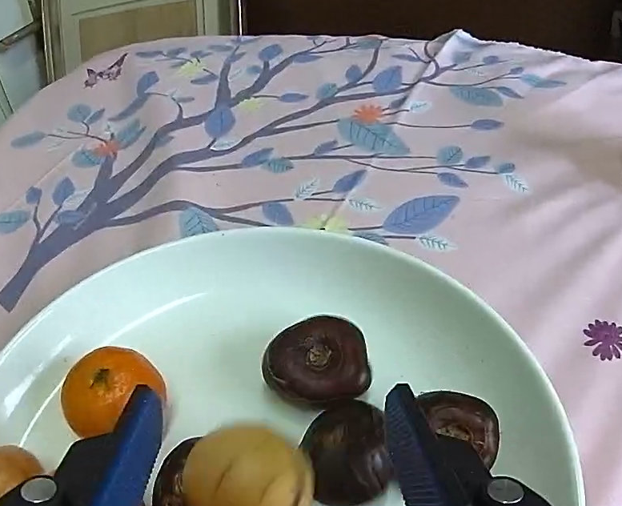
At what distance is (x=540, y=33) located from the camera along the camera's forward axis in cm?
89.5

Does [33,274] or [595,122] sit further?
[595,122]

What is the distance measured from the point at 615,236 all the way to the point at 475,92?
19.0cm

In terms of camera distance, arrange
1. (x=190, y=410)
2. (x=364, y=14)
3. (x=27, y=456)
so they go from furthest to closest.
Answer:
(x=364, y=14) > (x=190, y=410) > (x=27, y=456)

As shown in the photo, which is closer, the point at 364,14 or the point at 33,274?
the point at 33,274

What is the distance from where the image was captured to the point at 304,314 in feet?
0.756

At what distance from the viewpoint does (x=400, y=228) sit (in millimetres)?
290

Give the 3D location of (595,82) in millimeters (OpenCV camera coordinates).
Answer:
(279, -166, 402)

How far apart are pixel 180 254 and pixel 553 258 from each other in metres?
0.206

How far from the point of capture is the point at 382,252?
0.225 meters

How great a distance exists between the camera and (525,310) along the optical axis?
238mm

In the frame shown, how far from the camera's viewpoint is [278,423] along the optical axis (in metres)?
0.198

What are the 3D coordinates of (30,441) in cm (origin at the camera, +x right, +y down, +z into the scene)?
(-13.0, 8.8, 19.1)

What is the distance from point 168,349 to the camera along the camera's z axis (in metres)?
0.226

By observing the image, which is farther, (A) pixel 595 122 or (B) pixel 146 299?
(A) pixel 595 122

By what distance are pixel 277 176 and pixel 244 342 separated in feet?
0.492

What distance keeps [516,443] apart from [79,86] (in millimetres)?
575

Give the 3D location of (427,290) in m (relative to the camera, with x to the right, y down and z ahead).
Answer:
(0.051, 0.016, 0.212)

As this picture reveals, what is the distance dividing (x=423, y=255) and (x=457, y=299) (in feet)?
0.234

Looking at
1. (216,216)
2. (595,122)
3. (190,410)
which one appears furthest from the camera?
(595,122)

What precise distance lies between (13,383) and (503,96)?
0.415 meters

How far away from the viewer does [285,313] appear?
0.761ft

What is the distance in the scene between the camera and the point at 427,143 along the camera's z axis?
35.0 centimetres
